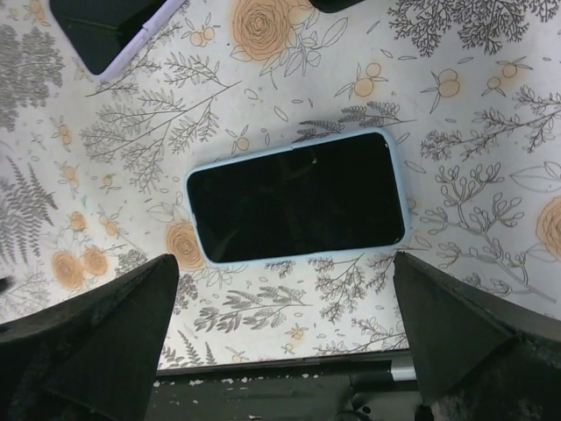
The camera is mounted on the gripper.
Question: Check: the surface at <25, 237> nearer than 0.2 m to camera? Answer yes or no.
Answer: No

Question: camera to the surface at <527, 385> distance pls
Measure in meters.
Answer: It's about 0.066 m away.

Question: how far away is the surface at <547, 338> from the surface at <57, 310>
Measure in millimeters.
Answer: Somewhere around 105 mm.

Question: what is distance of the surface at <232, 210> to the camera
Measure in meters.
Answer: 0.267 m from the camera.

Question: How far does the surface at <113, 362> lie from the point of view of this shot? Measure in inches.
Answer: 3.8 in or so.

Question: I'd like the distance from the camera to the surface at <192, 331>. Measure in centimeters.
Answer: It's 32.6 cm away.

